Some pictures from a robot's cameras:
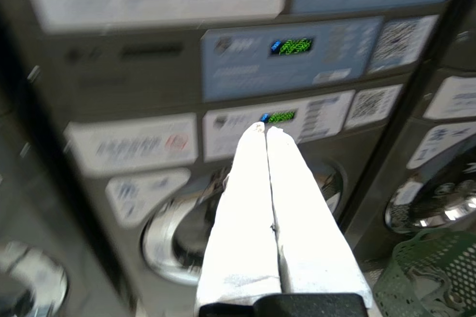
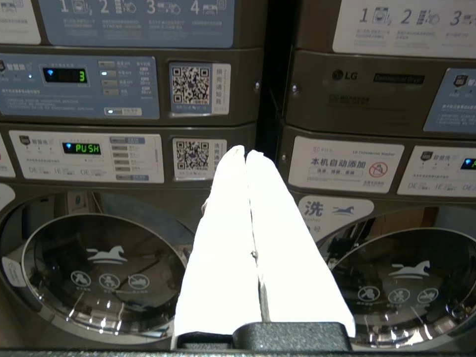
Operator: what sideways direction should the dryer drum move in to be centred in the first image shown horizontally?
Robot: left
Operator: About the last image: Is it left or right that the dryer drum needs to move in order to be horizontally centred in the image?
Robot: left
